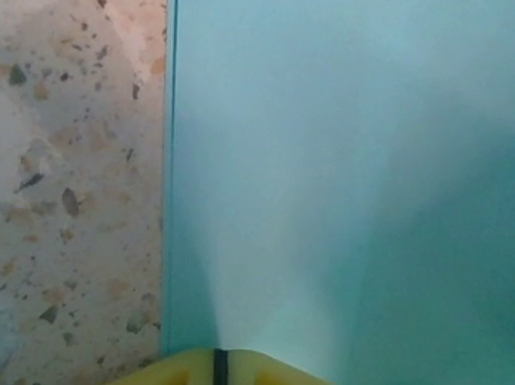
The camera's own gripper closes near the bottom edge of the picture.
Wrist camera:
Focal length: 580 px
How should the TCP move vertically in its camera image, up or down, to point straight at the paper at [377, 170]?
up
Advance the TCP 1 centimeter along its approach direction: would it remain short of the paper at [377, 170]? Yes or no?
yes
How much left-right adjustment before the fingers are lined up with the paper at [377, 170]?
right by 2.8 centimeters
